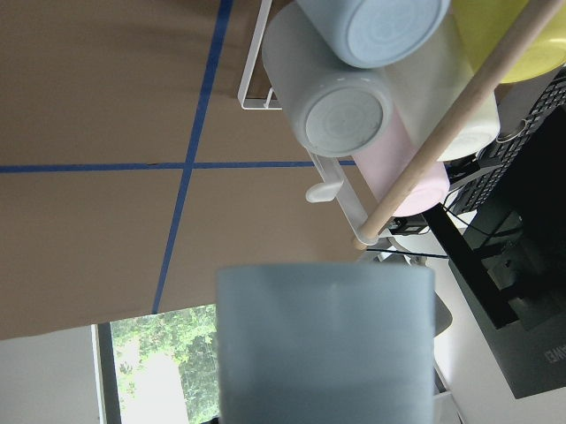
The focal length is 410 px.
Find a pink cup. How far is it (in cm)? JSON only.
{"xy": [384, 159], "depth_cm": 32.0}
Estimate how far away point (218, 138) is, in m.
0.431
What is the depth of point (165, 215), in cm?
51.0
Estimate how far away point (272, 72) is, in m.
0.259
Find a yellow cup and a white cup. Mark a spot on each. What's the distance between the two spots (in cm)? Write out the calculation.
Yellow cup: at (482, 19), depth ≈ 23.8 cm
White cup: at (325, 344), depth ≈ 10.3 cm
Difference across the image ≈ 18.0 cm
Depth difference = 23.8 - 10.3 = 13.5 cm
Total distance = sqrt(difference across the image^2 + depth difference^2) = sqrt(18.0^2 + 13.5^2) = 22.5 cm
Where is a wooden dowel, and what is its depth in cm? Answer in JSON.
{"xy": [537, 12], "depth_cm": 18.7}
